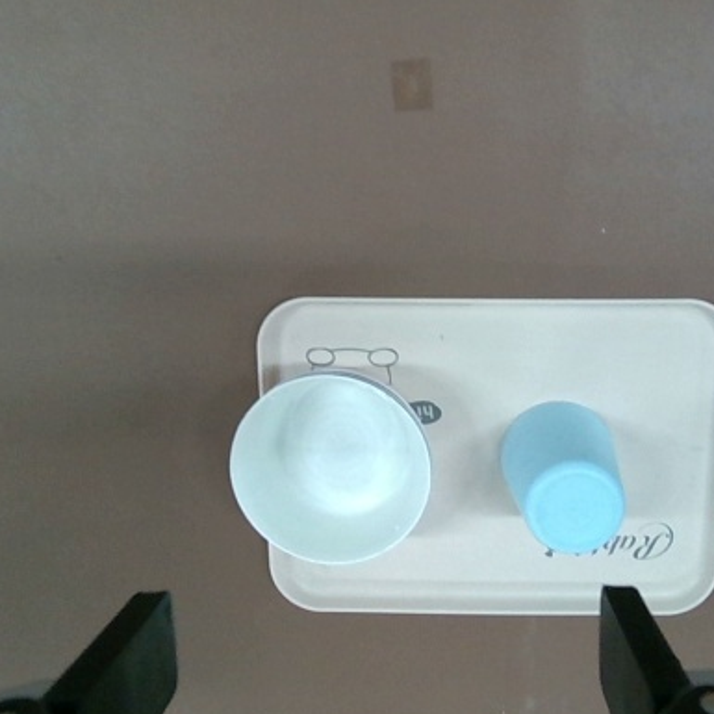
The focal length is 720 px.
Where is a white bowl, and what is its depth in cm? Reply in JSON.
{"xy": [331, 470], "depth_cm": 46.5}
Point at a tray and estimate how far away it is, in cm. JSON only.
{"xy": [688, 434], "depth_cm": 47.1}
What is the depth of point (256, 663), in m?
0.516
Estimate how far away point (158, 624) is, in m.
0.142
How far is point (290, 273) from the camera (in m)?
0.457
